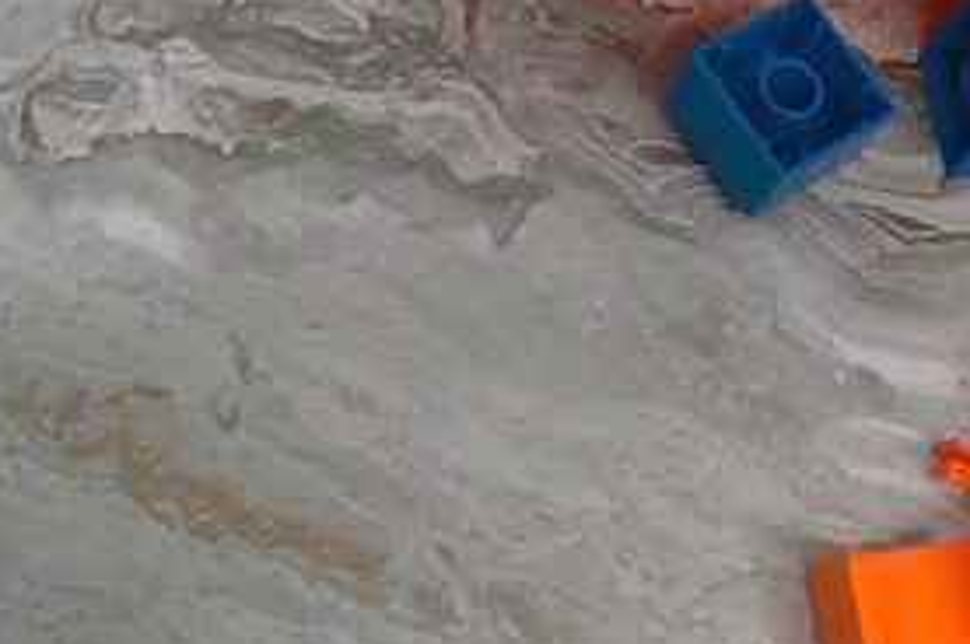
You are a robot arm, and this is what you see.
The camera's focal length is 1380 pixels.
To grasp the blue lego at (779, 103), what opening width is needed in cm? Round it. Write numbers in words.
Four centimetres
How far into the scene is the blue lego at (779, 103), counting from the camera in cm? Round it. Write numbers in words.
Twenty-eight centimetres
